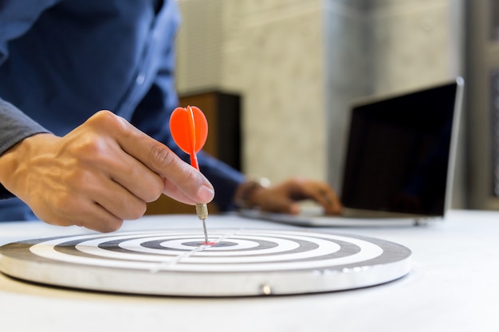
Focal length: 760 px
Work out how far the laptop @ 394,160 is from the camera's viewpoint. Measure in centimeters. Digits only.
100.2

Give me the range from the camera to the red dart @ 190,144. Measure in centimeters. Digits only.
64.2

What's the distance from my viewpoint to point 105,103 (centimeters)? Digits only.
103.3

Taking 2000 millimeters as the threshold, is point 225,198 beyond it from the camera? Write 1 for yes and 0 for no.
0

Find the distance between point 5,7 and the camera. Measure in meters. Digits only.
0.850

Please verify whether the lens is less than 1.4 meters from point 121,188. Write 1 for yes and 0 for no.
1

